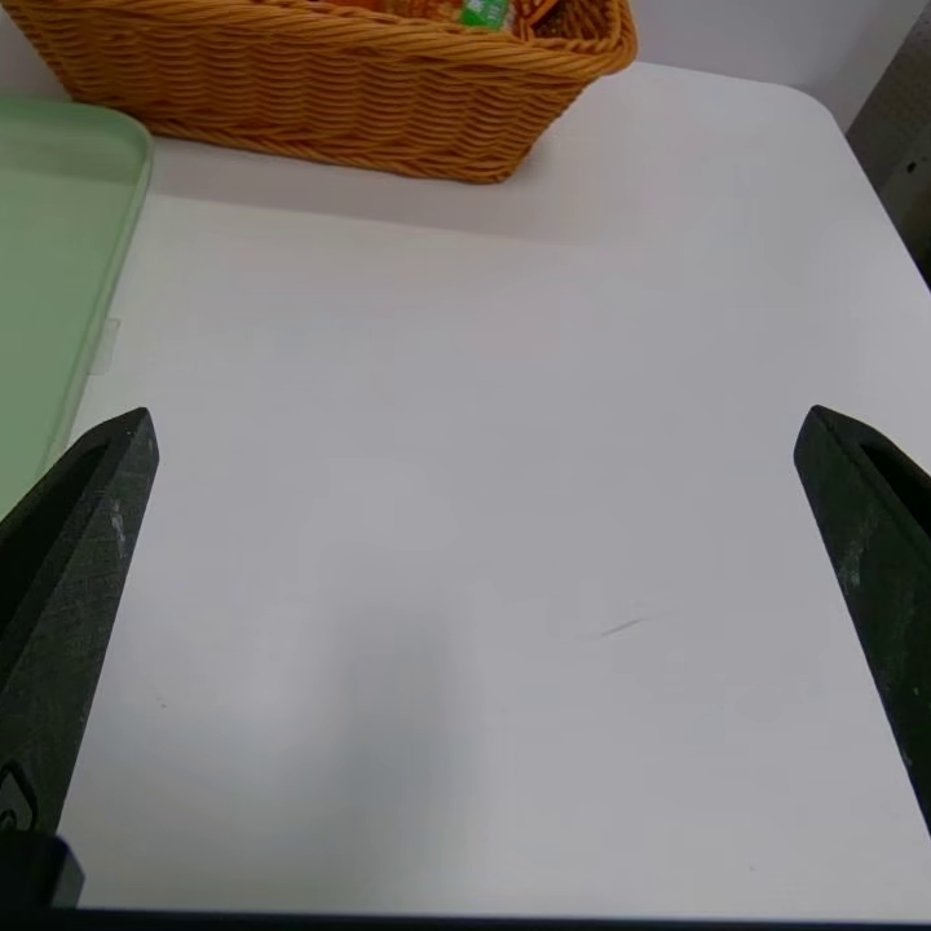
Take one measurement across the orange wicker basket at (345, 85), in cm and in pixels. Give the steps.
Physical size ≈ 23.9 cm
Opposite edges: (67, 91), (581, 91)
Size in pixels = 581 − 67 = 514 px
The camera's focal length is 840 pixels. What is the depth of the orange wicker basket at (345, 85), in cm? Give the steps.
Depth = focal length × physical size ÷ size in pixels = 840 × 23.9 ÷ 514 = 39.1 cm
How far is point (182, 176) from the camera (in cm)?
39.7
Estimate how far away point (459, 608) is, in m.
0.283
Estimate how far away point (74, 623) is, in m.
0.090
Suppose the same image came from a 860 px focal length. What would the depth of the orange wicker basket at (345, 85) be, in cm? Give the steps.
Depth = focal length × physical size ÷ size in pixels = 860 × 23.9 ÷ 514 = 40.0 cm
